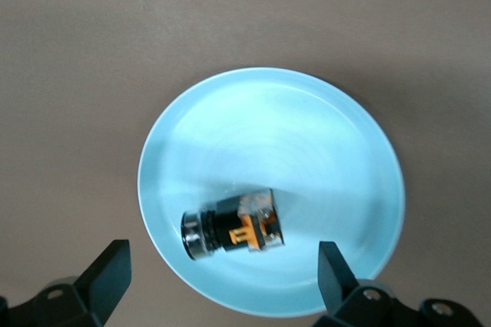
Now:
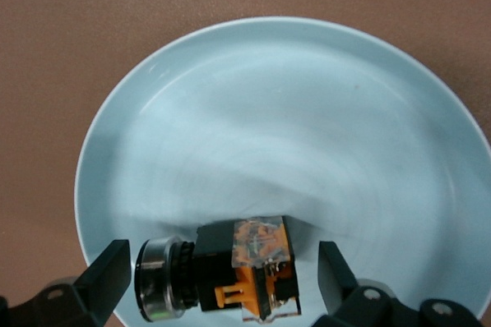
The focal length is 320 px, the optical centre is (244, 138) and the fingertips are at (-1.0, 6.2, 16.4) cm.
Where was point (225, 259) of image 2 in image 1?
[234, 213]
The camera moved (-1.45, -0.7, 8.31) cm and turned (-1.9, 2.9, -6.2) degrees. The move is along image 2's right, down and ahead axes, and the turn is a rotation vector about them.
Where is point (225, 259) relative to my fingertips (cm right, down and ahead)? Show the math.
Match in image 1: (234, 213)
Lens distortion: small
Without the rotation = (234, 213) rotated by (1.9, -2.9, 6.2) degrees = (210, 200)
Disparity in y = 200 - 259 = -59 px
Pixels from centre = 200 - 138 = 62 px
Depth = (focal length · move down - pixels from centre · move ahead) / disparity = (320 · (-0.7) - 62 · 8.31) / (-59) = (-224 - 515.22) / (-59) = -739.22 / (-59) = 12.5 cm
Right of the camera = (x - centre x) · depth / focal length = (225 - 244) · 12.5 / 320 = -0.7 cm
Down from the camera = (y - centre y) · depth / focal length = (259 - 138) · 12.5 / 320 = 4.7 cm
From the fingertips = (right, down, depth) - fingertips = (-0.7, 4.7, 12.5) - (-1.0, 6.2, 16.4) = (0.3, -1.5, -3.9) cm
Between the fingers? maybe
